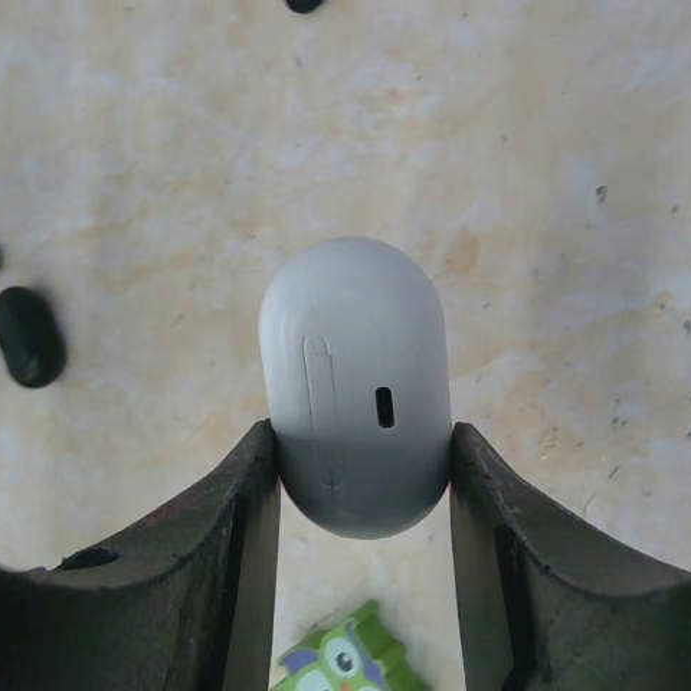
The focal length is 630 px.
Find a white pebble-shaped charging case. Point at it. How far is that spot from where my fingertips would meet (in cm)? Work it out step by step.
Where the fingertips would meet: pixel (372, 436), depth ≈ 14.9 cm
White pebble-shaped charging case: pixel (354, 383), depth ≈ 12.3 cm
Ahead = object depth - fingertip depth = 12.3 - 14.9 = -2.6 cm
Right of the fingertips ≈ -0.3 cm
Down from the fingertips ≈ -1.4 cm
Total distance = √(ahead² + right² + down²) = √((-2.6)² + (-0.3)² + (-1.4)²) = 3.0 cm
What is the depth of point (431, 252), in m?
0.260
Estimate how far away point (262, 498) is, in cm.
9.6
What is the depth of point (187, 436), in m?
0.335
